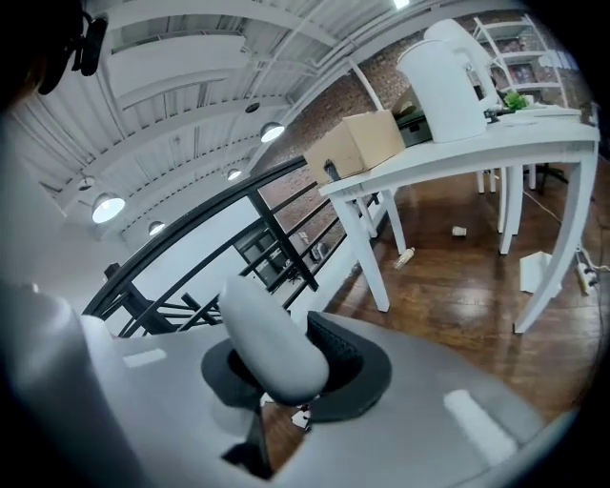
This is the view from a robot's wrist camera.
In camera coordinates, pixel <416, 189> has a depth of 169.2 cm.
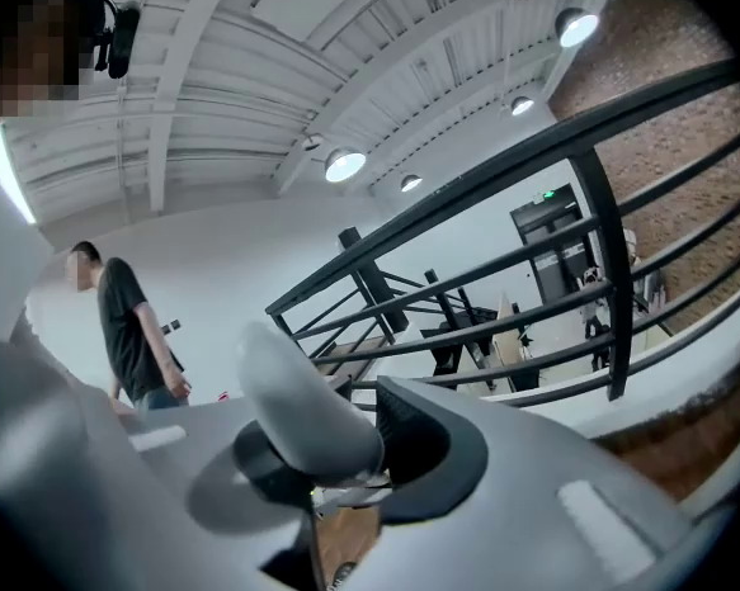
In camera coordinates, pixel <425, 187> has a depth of 464.6 cm.
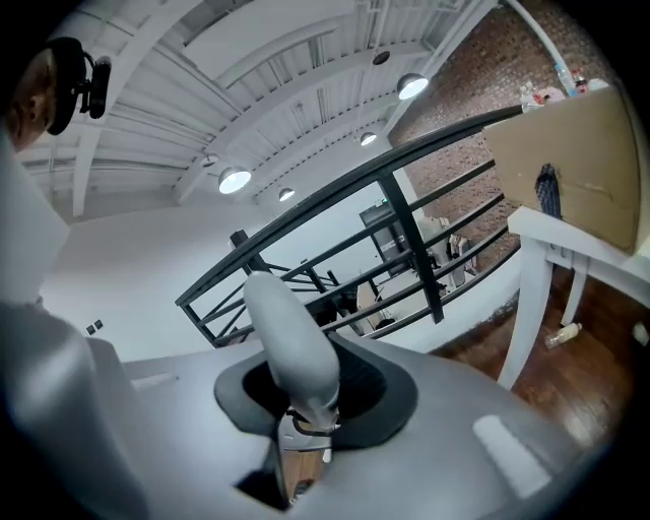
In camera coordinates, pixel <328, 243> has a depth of 568.6 cm.
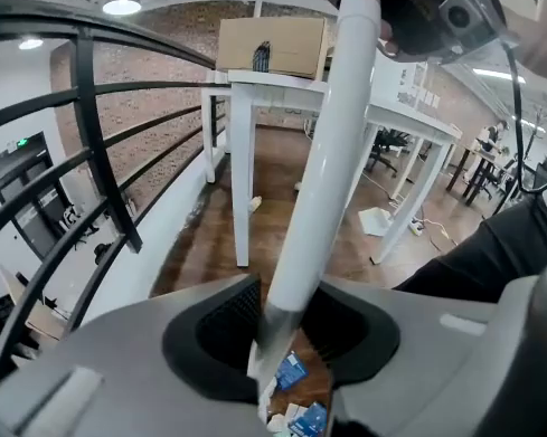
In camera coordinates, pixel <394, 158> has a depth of 263.2 cm.
